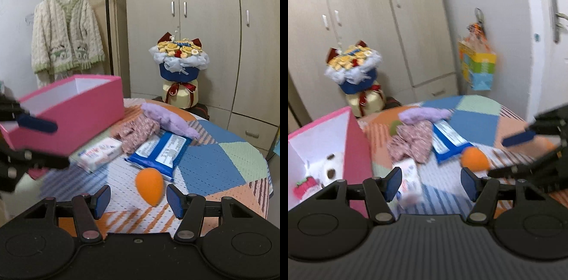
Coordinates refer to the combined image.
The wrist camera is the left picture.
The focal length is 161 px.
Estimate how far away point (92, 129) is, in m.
0.344
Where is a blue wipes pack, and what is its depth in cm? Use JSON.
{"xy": [159, 150], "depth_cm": 27.4}
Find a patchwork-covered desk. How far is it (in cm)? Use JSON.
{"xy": [221, 164], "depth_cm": 28.0}
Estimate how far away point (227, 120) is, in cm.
88.2
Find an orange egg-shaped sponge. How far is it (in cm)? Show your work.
Pixel: (149, 185)
Endpoints: (140, 196), (162, 174)
Span in the image = √((162 − 140)² + (196 − 174)²) = 31 px
Physical span ≈ 4.3 cm
Depth = focal length × physical span ÷ span in the image = 161 × 4.3 ÷ 31 = 22.3 cm
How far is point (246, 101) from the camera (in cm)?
74.9
